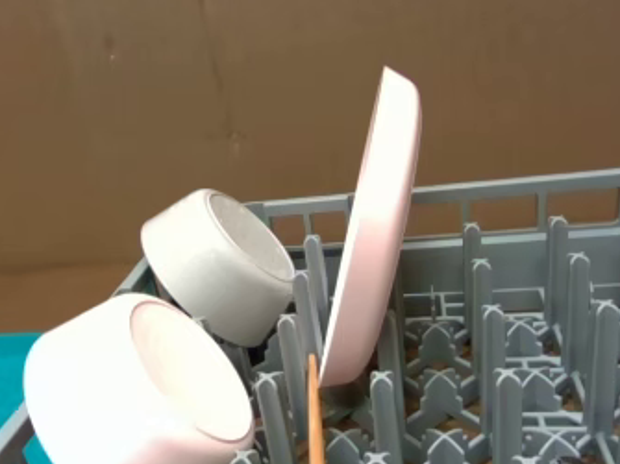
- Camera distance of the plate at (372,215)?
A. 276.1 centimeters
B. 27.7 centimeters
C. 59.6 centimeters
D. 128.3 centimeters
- B. 27.7 centimeters
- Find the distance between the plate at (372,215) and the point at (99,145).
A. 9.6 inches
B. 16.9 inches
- B. 16.9 inches
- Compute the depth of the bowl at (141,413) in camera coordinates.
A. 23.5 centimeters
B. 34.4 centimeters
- A. 23.5 centimeters
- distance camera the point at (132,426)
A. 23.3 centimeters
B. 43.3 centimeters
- A. 23.3 centimeters
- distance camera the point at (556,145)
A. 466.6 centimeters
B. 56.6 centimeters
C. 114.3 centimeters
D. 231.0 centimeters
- B. 56.6 centimeters
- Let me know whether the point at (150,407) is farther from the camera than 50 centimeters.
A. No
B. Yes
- A. No
